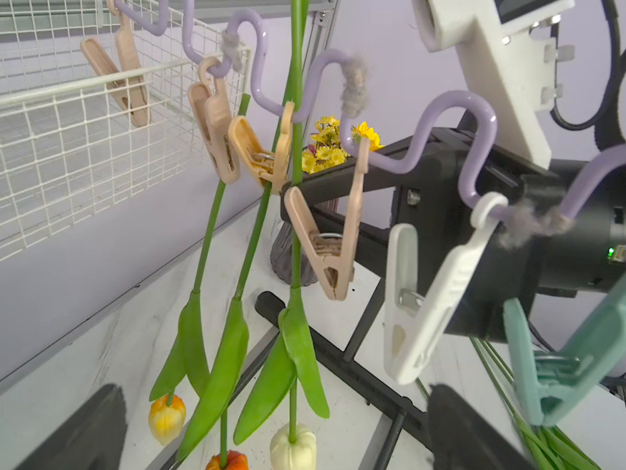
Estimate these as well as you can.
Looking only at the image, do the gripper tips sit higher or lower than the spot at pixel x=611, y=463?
Higher

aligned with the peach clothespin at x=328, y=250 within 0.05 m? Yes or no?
Yes

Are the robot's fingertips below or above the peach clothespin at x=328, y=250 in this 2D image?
Below

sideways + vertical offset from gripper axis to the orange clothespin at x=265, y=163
Left: 0.008 m, up: 0.022 m

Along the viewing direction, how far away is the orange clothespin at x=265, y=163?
0.183 m

